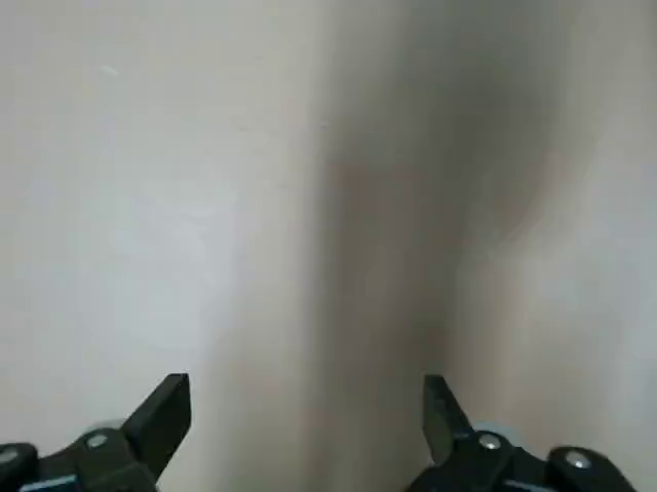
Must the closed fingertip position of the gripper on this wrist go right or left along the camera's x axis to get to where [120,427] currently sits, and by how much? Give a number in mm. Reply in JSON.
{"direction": "left", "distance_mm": 49}

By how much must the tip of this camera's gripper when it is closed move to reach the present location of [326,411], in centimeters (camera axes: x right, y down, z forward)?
(0.4, 16.4, 37.6)

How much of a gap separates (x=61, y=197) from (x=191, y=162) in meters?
0.148

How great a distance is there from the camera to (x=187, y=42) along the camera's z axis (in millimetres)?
416

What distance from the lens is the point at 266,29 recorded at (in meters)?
0.422

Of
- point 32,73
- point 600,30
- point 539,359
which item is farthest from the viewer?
point 539,359

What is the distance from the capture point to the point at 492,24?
0.442m

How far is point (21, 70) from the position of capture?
40.6 centimetres

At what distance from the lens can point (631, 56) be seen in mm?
465

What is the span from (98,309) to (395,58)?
1.478 feet

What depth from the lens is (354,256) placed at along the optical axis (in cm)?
48.9

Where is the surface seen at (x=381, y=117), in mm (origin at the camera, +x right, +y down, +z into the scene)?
(58, -154, 455)

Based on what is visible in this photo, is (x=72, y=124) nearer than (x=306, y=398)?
Yes

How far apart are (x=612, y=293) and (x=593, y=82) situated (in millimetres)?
276

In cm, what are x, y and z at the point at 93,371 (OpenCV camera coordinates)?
(-29.1, 14.8, 48.6)

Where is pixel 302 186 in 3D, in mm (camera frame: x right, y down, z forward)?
(-33, -77, 466)

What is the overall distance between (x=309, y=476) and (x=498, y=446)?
0.535 meters

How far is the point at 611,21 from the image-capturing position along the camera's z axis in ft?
1.486

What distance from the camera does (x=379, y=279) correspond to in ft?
1.636

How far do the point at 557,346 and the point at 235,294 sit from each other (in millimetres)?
440

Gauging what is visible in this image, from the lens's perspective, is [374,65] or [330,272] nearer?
[374,65]

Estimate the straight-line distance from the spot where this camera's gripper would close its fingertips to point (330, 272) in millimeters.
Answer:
335

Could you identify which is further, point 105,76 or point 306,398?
point 306,398

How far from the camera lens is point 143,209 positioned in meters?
0.451

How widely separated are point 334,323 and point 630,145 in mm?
432

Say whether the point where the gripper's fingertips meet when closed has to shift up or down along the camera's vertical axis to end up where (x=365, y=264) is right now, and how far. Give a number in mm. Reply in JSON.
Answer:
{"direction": "up", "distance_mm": 34}

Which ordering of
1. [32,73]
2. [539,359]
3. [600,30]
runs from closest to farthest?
[32,73]
[600,30]
[539,359]
